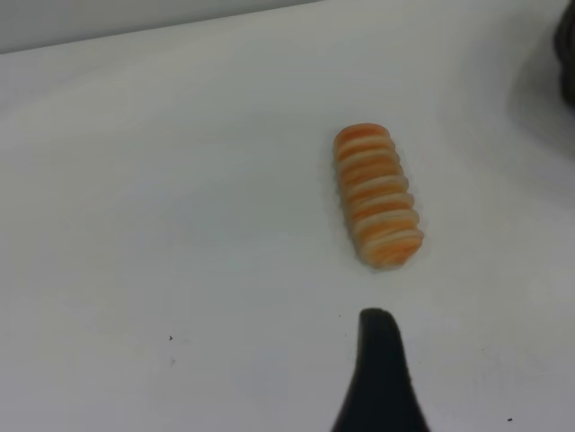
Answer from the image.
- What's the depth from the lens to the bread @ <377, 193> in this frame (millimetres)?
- 508 millimetres
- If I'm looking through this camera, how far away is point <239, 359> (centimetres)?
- 48.8 centimetres
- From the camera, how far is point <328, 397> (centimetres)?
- 47.2 centimetres
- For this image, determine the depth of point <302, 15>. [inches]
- 25.6 inches
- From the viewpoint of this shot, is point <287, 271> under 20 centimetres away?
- No
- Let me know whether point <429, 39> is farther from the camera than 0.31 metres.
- Yes
